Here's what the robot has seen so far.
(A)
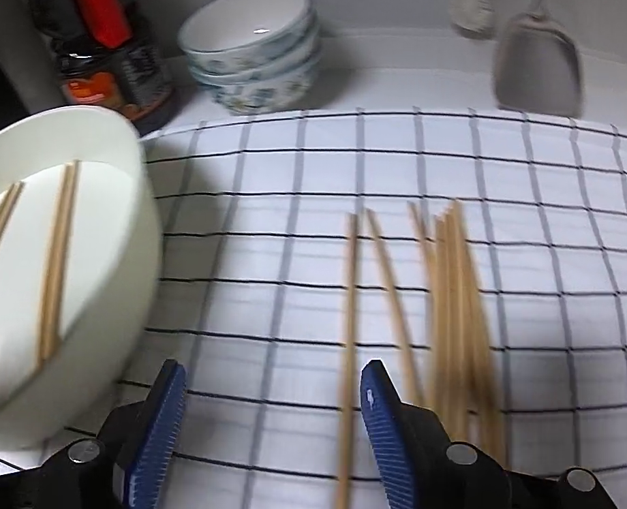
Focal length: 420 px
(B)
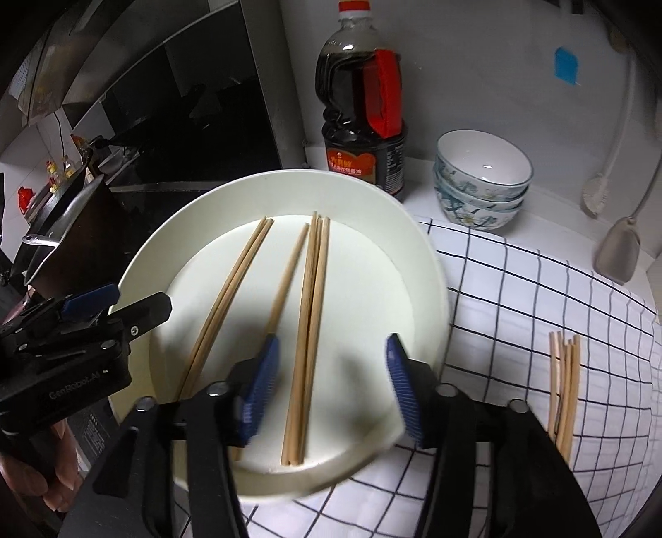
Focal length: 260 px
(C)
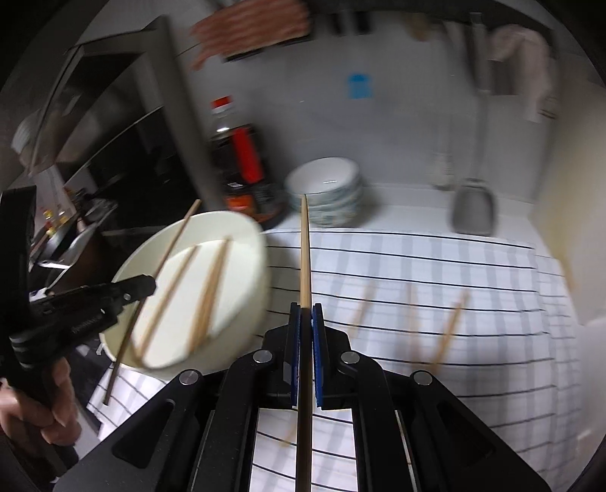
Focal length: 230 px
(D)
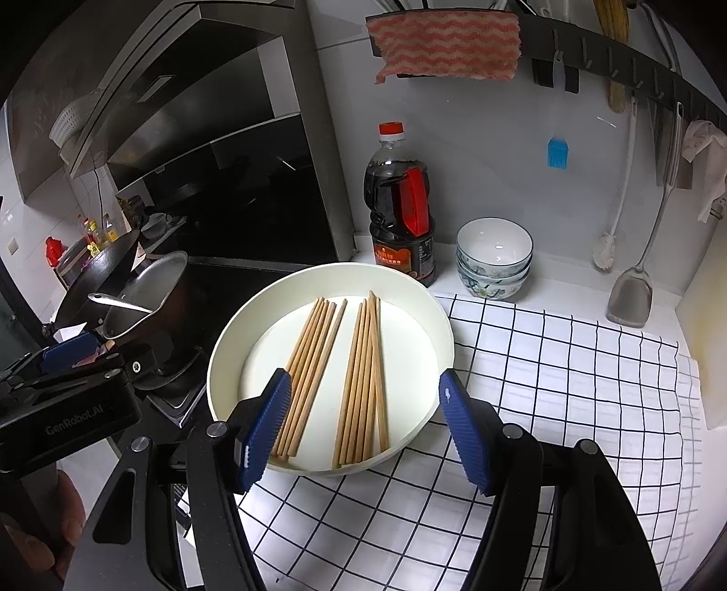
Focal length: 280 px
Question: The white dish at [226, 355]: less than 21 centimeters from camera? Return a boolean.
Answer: False

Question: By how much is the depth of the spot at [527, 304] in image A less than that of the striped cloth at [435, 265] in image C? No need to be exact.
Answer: 6 centimeters

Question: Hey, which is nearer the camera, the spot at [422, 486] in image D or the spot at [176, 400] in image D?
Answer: The spot at [422, 486] in image D

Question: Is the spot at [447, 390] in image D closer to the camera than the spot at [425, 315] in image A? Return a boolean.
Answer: True

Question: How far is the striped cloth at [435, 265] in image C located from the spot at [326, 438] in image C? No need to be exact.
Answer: 27 centimeters

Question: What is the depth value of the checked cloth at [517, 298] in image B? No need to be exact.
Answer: 22 centimeters

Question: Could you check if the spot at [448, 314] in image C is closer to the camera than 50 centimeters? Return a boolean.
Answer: True

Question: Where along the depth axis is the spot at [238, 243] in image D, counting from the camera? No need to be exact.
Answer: 57 centimeters

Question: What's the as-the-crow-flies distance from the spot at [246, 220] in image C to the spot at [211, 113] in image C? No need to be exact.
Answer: 27 centimeters

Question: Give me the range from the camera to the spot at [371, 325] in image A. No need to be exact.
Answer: 25 centimeters

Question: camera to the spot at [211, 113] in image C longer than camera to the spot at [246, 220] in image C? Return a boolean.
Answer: True

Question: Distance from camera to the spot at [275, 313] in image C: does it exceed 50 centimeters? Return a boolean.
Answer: False

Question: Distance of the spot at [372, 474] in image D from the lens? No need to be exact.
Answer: 27 centimeters

